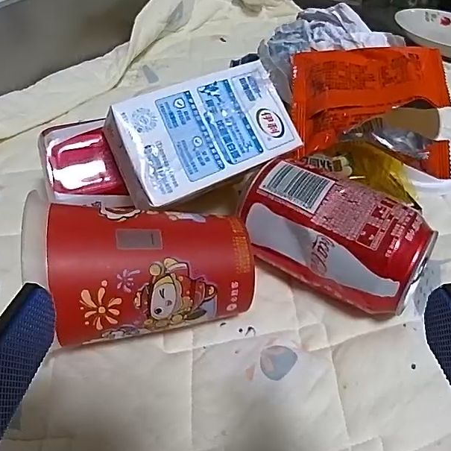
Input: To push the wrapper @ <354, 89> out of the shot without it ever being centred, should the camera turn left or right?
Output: Left
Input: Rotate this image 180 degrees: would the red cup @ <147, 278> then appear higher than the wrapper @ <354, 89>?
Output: Yes
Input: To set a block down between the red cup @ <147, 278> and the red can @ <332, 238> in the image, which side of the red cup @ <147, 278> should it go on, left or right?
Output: Right
